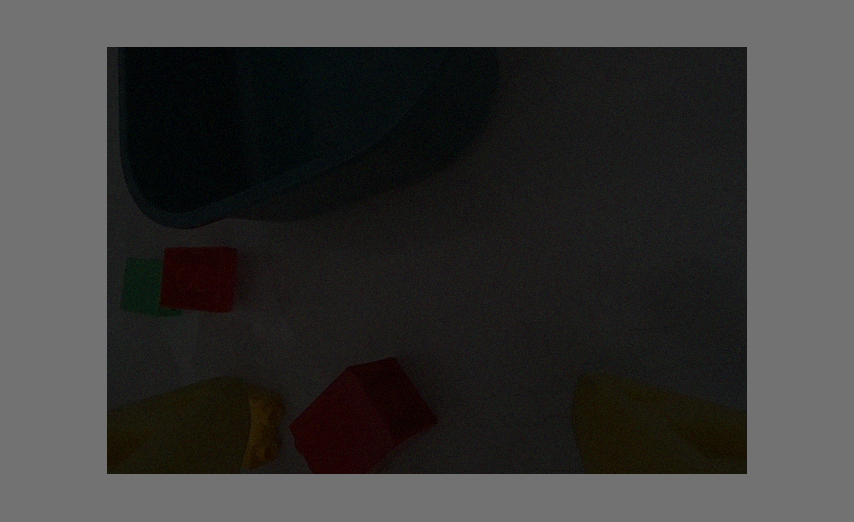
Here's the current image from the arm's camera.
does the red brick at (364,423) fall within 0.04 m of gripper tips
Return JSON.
{"result": false}

